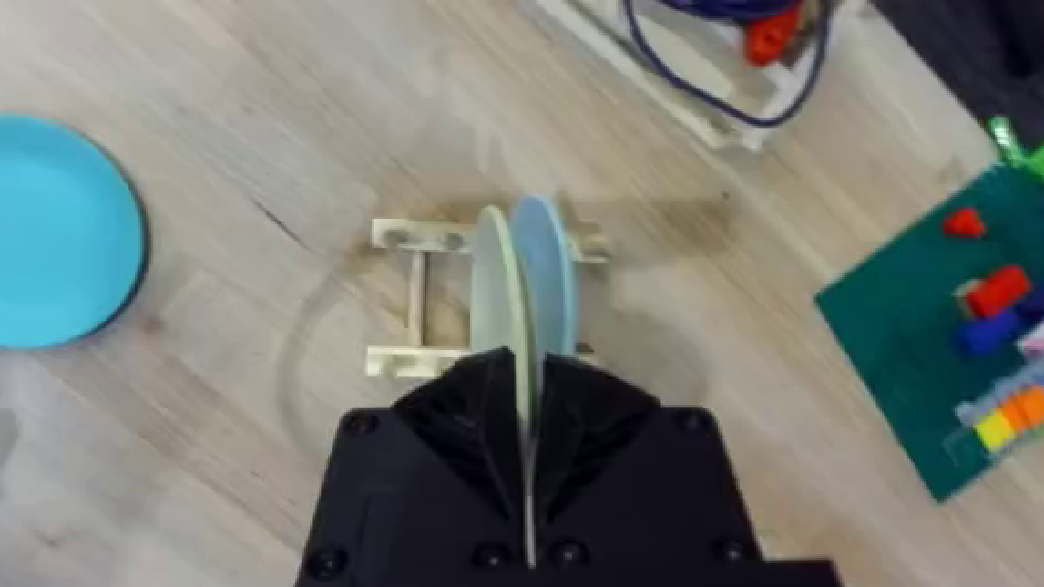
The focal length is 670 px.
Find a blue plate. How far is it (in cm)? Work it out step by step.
Location: (37, 226)
Opposite edges: (38, 119), (38, 347)
Apparent span = 347 - 119 = 228 px
Real span ≈ 11.3 cm
Depth = focal length · real span / apparent span = 670 · 11.3 / 228 = 33.2 cm
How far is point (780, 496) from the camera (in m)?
0.409
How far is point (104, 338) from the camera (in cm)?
34.7
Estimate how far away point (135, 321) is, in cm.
34.8
